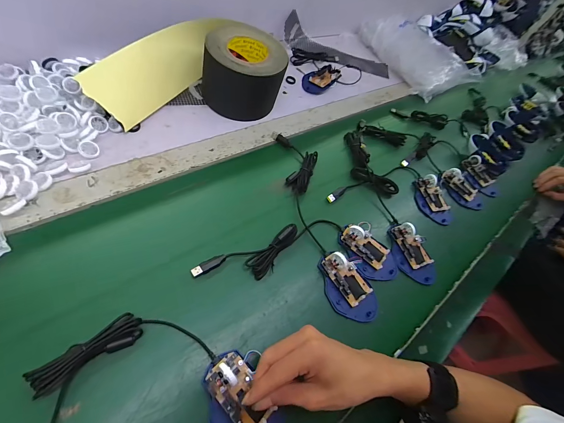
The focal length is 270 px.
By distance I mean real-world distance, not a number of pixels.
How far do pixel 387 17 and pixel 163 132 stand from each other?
2.872 feet

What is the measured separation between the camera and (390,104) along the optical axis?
0.77 m

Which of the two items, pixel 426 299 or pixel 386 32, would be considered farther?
pixel 386 32

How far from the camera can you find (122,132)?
1.475ft

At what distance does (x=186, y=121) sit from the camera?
50.3 centimetres

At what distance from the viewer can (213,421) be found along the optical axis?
294 millimetres

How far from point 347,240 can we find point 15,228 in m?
0.45

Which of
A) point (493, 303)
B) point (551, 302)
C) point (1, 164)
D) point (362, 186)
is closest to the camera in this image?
point (1, 164)

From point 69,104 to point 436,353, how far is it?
667mm

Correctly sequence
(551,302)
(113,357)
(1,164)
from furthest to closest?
1. (551,302)
2. (1,164)
3. (113,357)

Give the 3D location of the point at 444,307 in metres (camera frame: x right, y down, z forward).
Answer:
(0.256, 0.151, 0.432)

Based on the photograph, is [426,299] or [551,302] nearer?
[426,299]

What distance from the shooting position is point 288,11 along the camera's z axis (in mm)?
680

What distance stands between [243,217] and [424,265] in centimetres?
31.0

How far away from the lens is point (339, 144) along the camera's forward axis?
1.970ft

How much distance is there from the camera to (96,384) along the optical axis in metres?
0.29

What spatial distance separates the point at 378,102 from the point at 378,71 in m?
0.18

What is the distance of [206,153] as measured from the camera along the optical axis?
1.573 ft

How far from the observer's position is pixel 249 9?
0.65 m

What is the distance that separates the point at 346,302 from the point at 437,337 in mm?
146

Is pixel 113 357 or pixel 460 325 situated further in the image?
pixel 460 325

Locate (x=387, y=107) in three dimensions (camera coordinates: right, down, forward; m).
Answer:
(0.292, -0.286, 0.757)

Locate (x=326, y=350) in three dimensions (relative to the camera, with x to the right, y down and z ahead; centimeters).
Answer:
(4.4, 13.9, 27.5)
